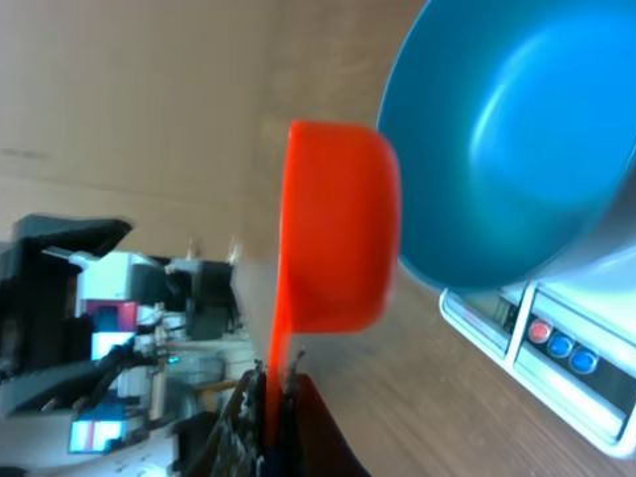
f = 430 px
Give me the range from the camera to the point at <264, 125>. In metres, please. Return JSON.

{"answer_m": 0.927}

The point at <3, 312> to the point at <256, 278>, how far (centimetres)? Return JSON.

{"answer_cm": 59.9}

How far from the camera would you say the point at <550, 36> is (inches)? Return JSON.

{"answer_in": 9.3}

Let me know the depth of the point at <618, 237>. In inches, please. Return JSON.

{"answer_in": 6.6}

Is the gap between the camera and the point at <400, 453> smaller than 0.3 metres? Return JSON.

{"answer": false}

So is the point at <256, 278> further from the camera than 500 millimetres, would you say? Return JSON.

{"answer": true}

